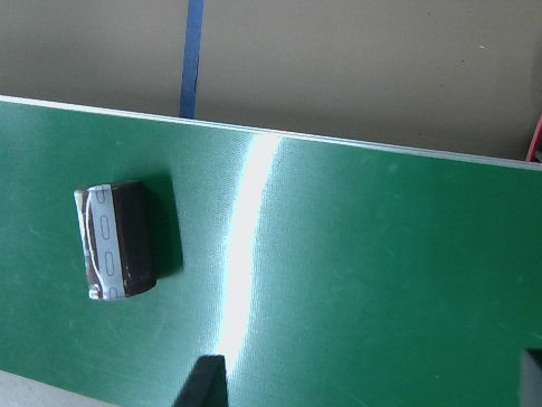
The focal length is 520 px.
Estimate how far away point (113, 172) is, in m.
0.260
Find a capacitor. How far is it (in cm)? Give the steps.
Pixel: (110, 208)
Opposite edges: (108, 183), (124, 296)
Size in pixels = sqrt((124 - 108)^2 + (296 - 183)^2) = 114 px
Actual size: about 5.4 cm
Distance = focal length * actual size / size in pixels = 520 * 5.4 / 114 = 24.6 cm
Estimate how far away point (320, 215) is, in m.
0.236
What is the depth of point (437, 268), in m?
0.223
